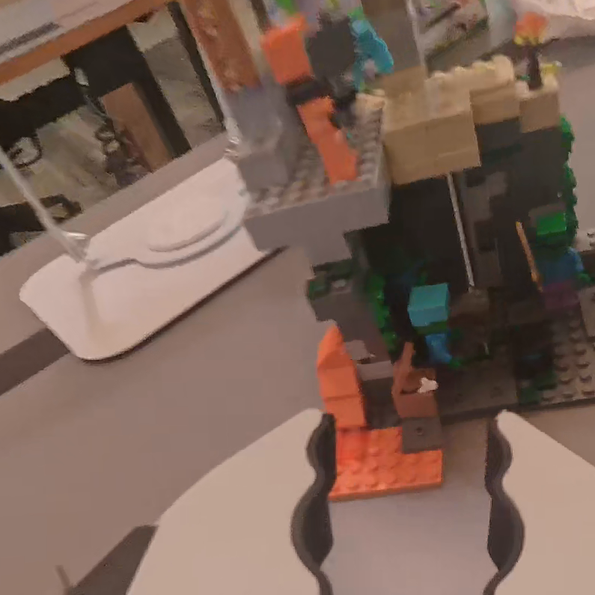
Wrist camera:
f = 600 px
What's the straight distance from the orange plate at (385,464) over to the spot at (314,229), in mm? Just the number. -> 92
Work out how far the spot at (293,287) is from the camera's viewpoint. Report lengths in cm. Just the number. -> 37.6
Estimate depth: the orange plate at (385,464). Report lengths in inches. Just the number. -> 9.1
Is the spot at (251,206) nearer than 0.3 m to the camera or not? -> yep
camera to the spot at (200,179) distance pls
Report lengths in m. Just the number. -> 0.540
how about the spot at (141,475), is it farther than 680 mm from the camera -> nope
